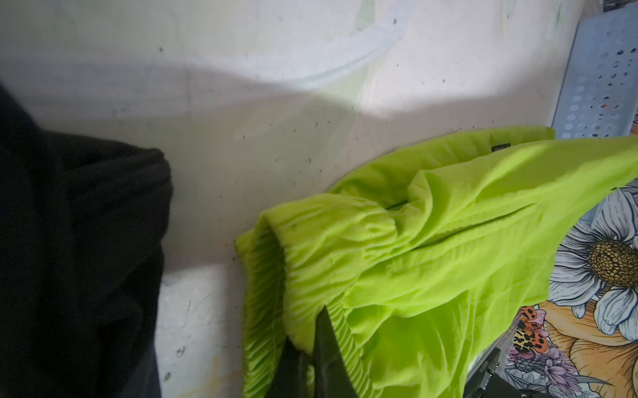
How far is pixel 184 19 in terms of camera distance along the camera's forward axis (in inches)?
3.11

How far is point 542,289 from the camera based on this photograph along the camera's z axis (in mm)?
320

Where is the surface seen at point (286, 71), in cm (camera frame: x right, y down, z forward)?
(-1.1, -5.3, 10.4)

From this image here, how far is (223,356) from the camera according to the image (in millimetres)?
116

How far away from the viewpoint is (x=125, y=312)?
0.066 metres

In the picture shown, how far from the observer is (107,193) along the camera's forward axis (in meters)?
0.063

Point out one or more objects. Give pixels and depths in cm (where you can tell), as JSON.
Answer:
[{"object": "black T-shirt", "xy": [69, 258], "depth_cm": 5.4}, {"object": "light-blue perforated basket", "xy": [600, 86]}]

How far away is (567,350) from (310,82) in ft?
3.214

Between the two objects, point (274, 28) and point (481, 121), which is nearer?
point (274, 28)

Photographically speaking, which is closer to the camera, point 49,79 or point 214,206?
point 49,79

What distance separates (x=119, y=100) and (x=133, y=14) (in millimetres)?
26

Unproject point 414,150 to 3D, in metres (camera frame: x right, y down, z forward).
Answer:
(0.076, -0.029, 0.164)

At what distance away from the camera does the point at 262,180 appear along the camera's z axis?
0.354 ft

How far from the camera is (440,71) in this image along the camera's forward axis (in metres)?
0.175

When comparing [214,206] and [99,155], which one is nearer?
[99,155]

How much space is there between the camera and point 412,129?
6.64 inches

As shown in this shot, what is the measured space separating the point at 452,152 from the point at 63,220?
22.5 centimetres

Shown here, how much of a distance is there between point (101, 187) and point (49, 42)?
42 mm
